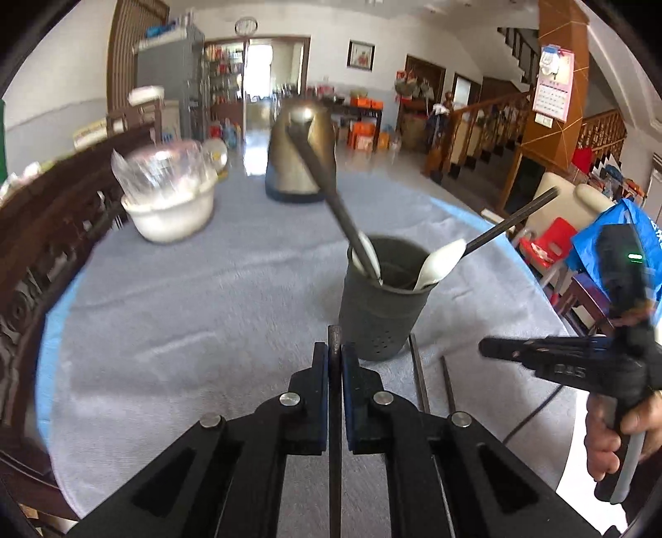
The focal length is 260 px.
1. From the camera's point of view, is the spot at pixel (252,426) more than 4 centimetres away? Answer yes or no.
yes
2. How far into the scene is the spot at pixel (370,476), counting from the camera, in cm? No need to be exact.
15 centimetres
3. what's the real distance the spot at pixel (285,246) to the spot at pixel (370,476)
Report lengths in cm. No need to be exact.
31 centimetres
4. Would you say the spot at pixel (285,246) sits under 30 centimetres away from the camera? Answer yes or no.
no
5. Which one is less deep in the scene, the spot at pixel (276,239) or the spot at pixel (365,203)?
the spot at pixel (276,239)
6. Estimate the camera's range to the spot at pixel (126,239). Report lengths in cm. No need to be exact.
34 centimetres
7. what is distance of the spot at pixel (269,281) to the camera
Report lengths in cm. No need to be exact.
30 centimetres
